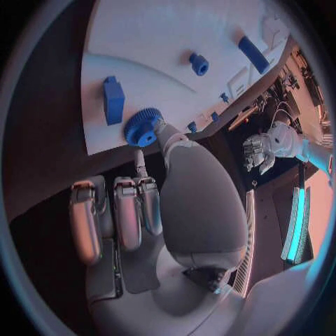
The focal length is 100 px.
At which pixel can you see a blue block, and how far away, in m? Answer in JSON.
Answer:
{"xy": [113, 100], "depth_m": 0.049}

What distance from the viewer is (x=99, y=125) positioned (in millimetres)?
88

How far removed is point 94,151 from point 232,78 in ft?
0.872

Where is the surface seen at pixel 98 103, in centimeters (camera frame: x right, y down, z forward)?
(-6.1, -4.8, 6.7)

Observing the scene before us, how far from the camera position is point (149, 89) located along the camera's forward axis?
8.4cm

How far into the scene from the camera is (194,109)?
0.573 ft

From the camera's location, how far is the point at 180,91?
0.107 metres

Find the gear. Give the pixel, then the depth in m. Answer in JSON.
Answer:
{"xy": [143, 127], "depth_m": 0.114}

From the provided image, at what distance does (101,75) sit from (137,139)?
0.078m

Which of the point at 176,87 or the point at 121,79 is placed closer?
the point at 121,79

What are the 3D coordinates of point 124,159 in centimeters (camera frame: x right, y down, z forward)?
(-10.0, -1.6, 21.7)

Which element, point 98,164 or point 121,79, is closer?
point 121,79

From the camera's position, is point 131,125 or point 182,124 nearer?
point 131,125

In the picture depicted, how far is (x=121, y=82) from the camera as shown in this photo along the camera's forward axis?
0.064m

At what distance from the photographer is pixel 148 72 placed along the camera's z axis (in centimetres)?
6.7

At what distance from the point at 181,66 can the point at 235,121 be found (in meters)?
1.737

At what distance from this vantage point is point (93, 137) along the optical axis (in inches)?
3.76

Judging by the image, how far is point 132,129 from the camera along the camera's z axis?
110mm

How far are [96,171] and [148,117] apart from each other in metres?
0.160
